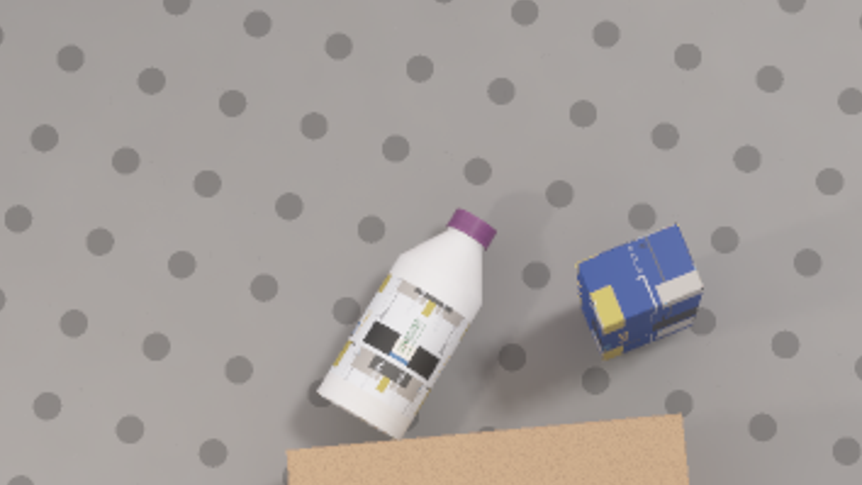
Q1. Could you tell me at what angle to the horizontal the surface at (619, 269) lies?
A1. 0 deg.

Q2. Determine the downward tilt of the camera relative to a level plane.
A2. 77 deg.

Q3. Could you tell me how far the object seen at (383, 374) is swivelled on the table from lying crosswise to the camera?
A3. 59 deg.

